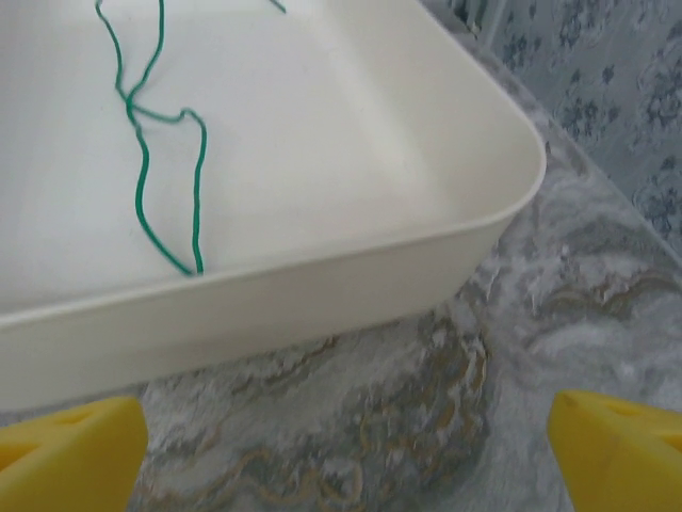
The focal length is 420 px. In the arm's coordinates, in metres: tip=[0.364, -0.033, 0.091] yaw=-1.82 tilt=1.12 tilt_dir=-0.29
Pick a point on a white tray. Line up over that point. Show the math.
White tray: pixel (373, 162)
Where the gripper would land: (333, 483)
Offset right in the picture ≈ 0.024 m
Offset up in the picture ≈ 0.175 m
Picture right, in the arm's axes = (cos(yaw), sin(yaw)) = (cos(-1.82), sin(-1.82)) = (-0.247, -0.969)
Picture up, in the arm's axes = (-sin(yaw), cos(yaw)) = (0.969, -0.247)
Move = offset right × picture right + offset up × picture up = 0.024 × (-0.247, -0.969) + 0.175 × (0.969, -0.247) = (0.164, -0.066) m
Goal = tip + move = (0.364, -0.033) + (0.164, -0.066) = (0.528, -0.099) m
Length of the move = √(0.164² + (-0.066)²) = 0.177 m
Already lined up (within 0.02 m)? 0.177 ≥ 0.02, so no
